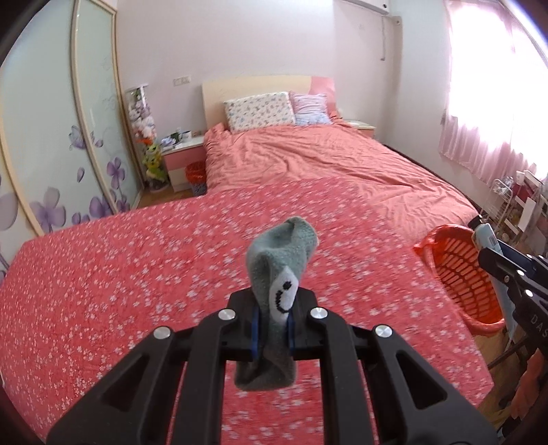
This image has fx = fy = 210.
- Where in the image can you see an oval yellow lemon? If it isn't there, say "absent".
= absent
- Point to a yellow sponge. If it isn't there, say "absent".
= absent
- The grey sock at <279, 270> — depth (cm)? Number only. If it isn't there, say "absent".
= 8.6
